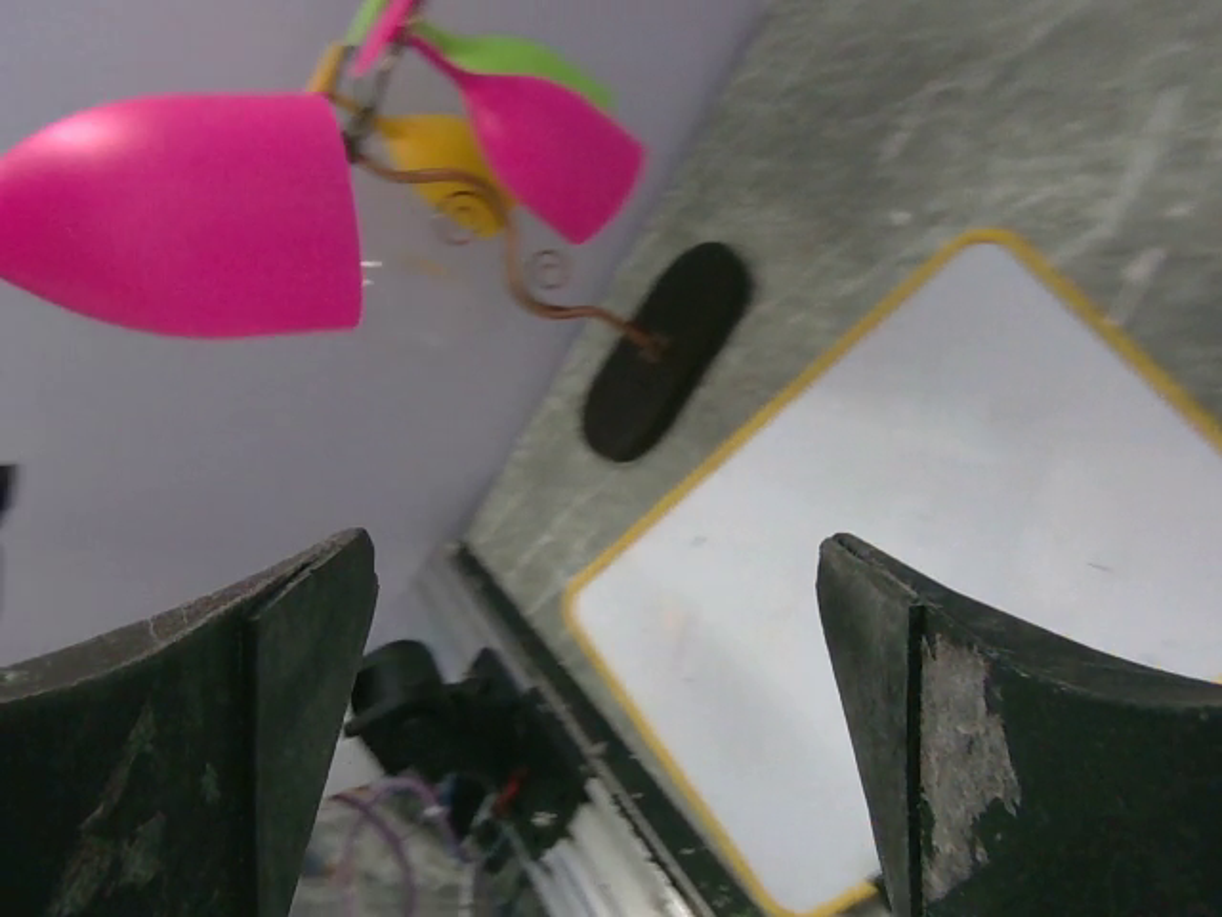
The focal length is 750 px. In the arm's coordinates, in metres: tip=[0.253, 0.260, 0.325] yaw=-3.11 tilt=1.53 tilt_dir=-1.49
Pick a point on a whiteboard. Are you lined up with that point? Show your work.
Whiteboard: at (986, 430)
Where the gripper would land, going straight down: (1127, 785)
Offset right in the image ≈ 0.019 m, ignoring height (the point only appears left of the landing spot because of the viewpoint)
Offset up in the image ≈ 0.129 m
Image right, in the arm's axes = (cos(yaw), sin(yaw)) = (cos(-3.11), sin(-3.11)) = (-1.000, -0.032)
Image up, in the arm's axes = (-sin(yaw), cos(yaw)) = (0.032, -1.000)
Move = offset right × image right + offset up × image up = 0.019 × (-1.000, -0.032) + 0.129 × (0.032, -1.000) = (-0.015, -0.130) m
New position = tip + move = (0.253, 0.260) + (-0.015, -0.130) = (0.238, 0.130) m
Distance to move = √((-0.015)² + (-0.130)²) = 0.131 m
Lined up (within 0.02 m)? 0.131 ≥ 0.02, so no
